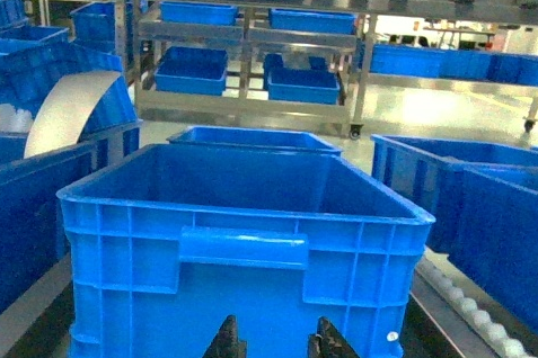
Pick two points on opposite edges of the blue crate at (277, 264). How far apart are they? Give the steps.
Physical span ~ 28.7 cm
Edge pixels: (72, 252), (412, 272)
Span in the image = sqrt((412 - 72)**2 + (272 - 252)**2) = 341 px
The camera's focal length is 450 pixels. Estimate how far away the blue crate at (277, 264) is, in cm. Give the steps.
Distance from the camera = focal length * physical span / span in the image = 450 * 28.7 / 341 = 37.9 cm
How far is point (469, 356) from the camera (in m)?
0.457
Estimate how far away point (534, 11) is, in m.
0.933
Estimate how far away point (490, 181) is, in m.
0.647
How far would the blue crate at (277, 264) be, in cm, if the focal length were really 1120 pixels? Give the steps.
Distance from the camera = focal length * physical span / span in the image = 1120 * 28.7 / 341 = 94.3 cm
